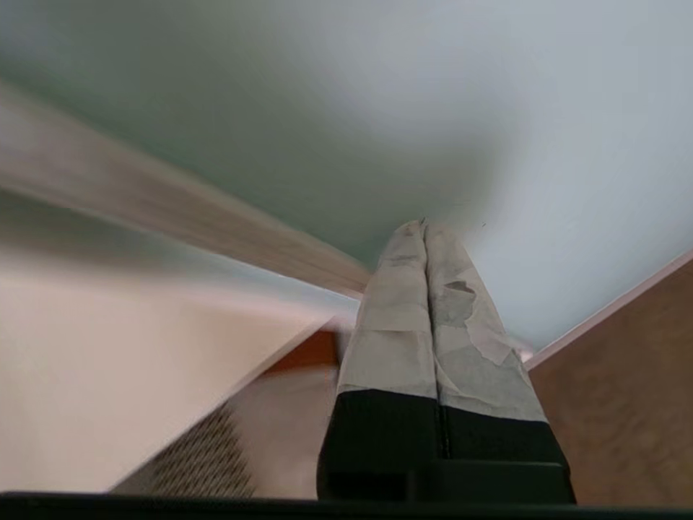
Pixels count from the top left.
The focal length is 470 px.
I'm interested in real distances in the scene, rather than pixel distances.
Q: Now find how far the point at (x=603, y=382) is from the point at (x=224, y=360).
A: 639 millimetres
Q: Which of the point at (x=603, y=382) and the point at (x=15, y=383) is at the front, depth-wise?
A: the point at (x=15, y=383)
Q: Quick check: how far is the point at (x=201, y=316) from the point at (x=239, y=445)?
A: 422 millimetres
Q: Please estimate how far the point at (x=15, y=383) lies from the point at (x=583, y=401).
A: 794 millimetres
Q: what is distance of the point at (x=239, y=445) to the camera
A: 764 millimetres
Q: Could you check if the point at (x=619, y=452) is closer to the camera than 500 millimetres?
A: no
Q: How far off is the point at (x=583, y=401) from whoever took this picture?
A: 748 millimetres
